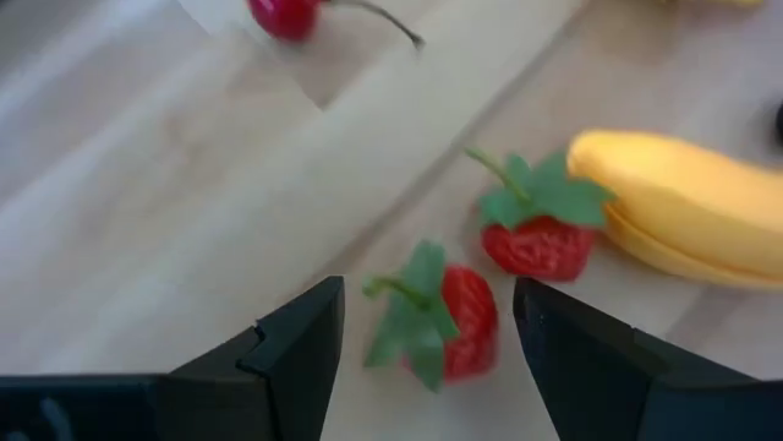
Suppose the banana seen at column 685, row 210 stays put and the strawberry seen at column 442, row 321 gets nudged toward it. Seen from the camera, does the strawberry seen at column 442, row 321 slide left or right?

right

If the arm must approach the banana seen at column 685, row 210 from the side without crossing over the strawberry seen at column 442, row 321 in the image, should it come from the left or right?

right

